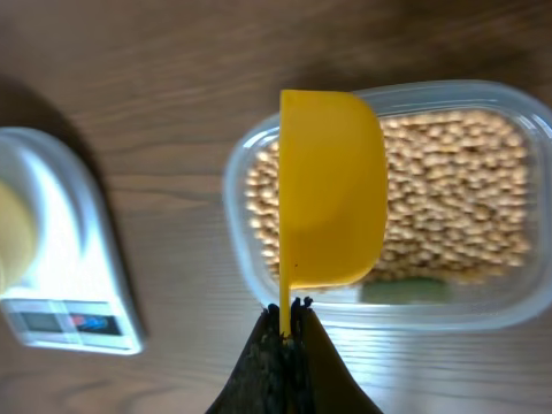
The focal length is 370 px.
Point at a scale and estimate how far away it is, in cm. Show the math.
Location: (68, 306)
Edge pixels: (8, 127), (84, 350)
Apparent size = sqrt((84 - 8)**2 + (350 - 127)**2) = 236 px
Physical size ~ 22.0 cm
Depth = focal length * physical size / apparent size = 370 * 22.0 / 236 = 34.5 cm
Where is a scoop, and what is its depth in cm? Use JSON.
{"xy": [331, 138], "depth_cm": 10.6}
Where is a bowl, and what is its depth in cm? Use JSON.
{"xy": [490, 305], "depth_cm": 18.1}
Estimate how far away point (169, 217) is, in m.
0.311
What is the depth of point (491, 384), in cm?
26.1
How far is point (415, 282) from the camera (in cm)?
21.2
